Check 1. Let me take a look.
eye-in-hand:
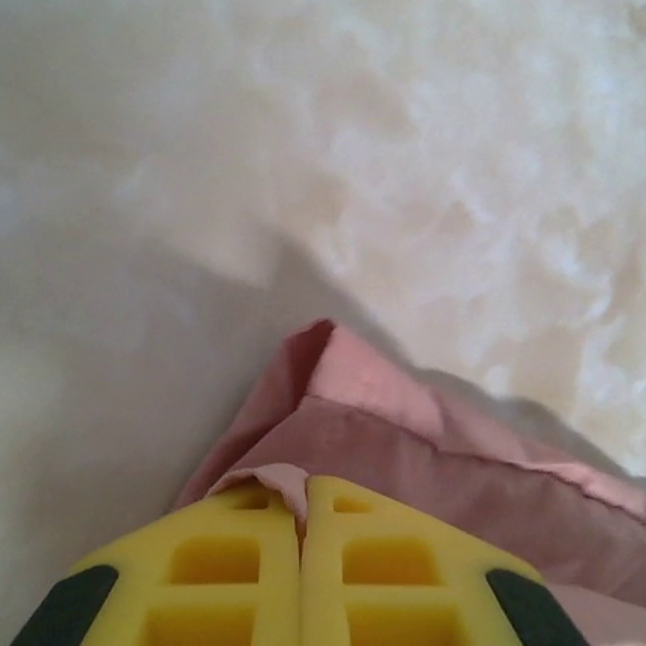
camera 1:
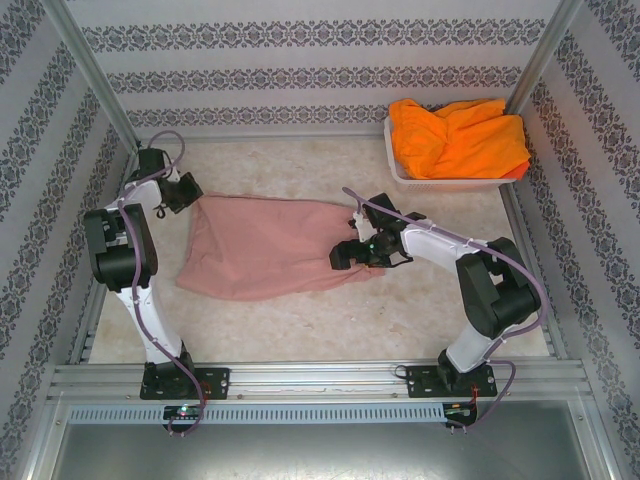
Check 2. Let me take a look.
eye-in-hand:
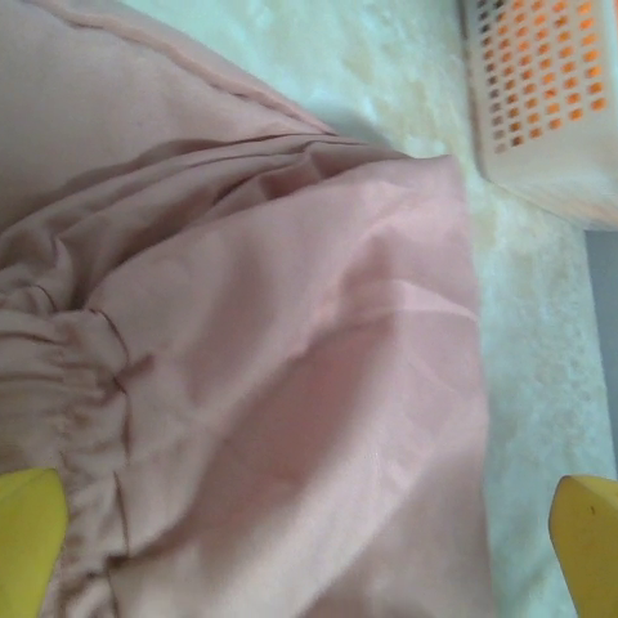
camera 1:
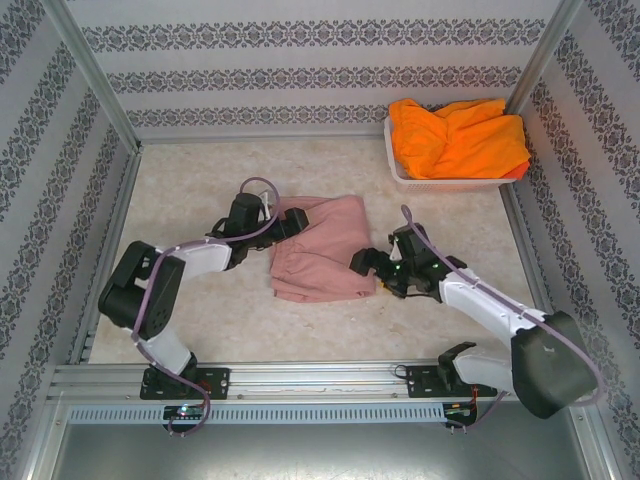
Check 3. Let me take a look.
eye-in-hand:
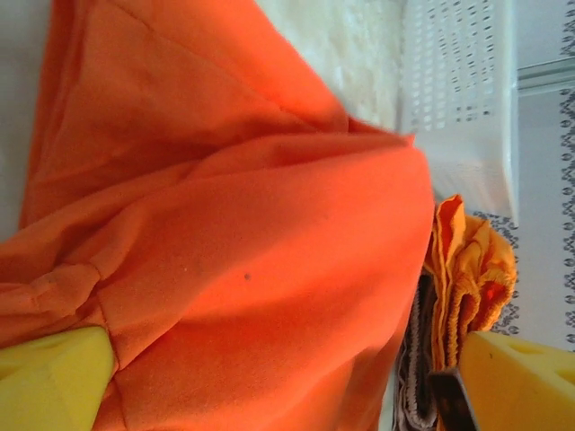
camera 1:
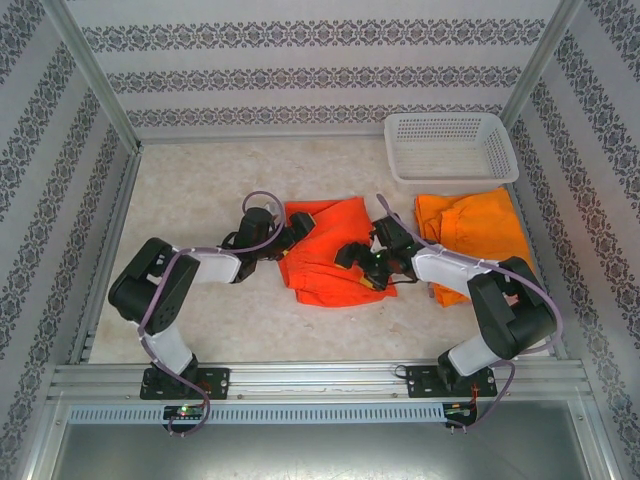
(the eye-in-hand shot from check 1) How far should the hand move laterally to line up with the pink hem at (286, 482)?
My estimate is 2 mm to the left.
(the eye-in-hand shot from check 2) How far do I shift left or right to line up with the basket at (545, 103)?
It's 156 mm to the right.
